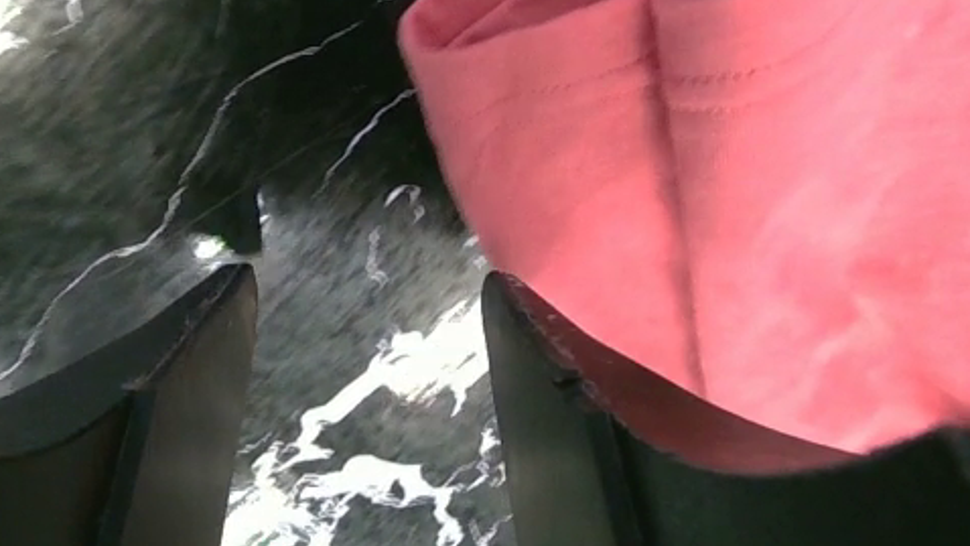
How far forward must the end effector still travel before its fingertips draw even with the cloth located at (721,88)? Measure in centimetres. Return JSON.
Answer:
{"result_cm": 1.5}
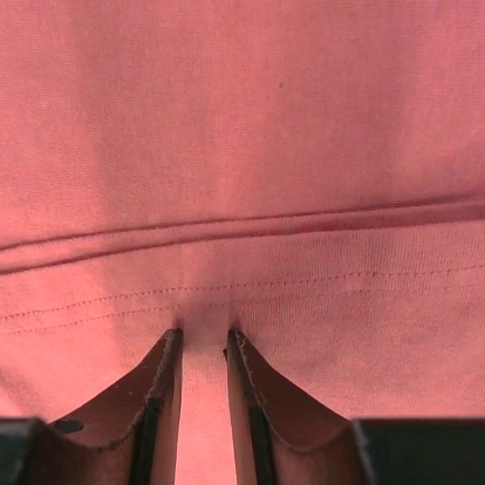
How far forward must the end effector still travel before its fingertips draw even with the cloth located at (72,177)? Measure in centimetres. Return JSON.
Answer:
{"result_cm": 3.2}
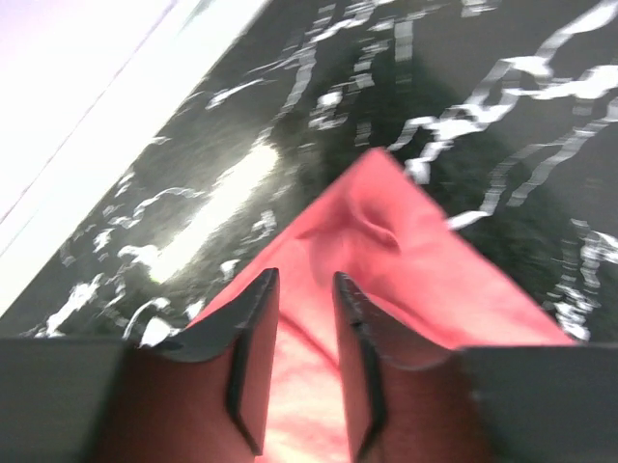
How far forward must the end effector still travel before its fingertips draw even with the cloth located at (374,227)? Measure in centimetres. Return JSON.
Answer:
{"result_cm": 4.7}
